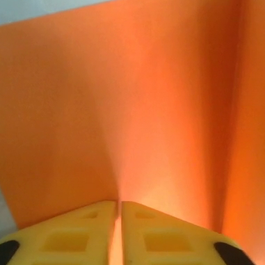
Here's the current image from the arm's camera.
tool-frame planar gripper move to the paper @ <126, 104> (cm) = right 0.3, up 4.1
